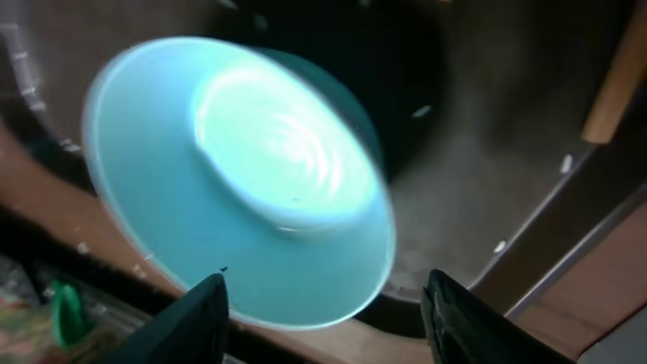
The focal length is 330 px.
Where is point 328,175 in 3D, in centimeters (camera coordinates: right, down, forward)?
(0.3, -0.2, 14.6)

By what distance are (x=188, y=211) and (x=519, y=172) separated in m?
0.146

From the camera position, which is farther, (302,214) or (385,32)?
(302,214)

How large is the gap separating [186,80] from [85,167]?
122 millimetres

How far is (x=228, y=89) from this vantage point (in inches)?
5.52

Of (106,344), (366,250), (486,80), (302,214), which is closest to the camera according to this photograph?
(486,80)

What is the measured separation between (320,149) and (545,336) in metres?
0.137

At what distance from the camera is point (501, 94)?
0.354 ft

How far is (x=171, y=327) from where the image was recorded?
0.063m

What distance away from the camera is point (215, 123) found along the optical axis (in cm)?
15.1

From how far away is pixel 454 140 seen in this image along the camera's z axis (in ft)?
0.396

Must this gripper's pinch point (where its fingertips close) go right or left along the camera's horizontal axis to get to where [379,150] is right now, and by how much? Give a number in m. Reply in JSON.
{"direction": "right", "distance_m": 0.024}

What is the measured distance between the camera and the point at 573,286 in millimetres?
135

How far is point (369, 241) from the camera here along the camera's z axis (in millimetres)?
134

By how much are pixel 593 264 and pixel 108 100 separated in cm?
19.2

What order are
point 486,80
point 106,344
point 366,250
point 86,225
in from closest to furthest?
1. point 486,80
2. point 366,250
3. point 86,225
4. point 106,344

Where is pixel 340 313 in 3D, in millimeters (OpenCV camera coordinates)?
(8, 51, 124)

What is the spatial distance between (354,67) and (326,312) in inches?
3.74

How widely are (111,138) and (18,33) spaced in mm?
102

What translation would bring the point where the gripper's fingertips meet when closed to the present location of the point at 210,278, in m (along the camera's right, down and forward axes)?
(-0.029, -0.009, -0.007)

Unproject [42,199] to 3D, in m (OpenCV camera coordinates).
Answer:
(-0.212, 0.015, 0.247)

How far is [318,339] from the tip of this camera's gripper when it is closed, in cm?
13.7

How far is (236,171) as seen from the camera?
0.531ft

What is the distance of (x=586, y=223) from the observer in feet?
0.395

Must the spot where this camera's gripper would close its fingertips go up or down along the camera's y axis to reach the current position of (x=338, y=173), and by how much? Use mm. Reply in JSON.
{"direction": "up", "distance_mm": 38}

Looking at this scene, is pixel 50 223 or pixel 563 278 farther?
pixel 50 223

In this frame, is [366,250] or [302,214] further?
[302,214]
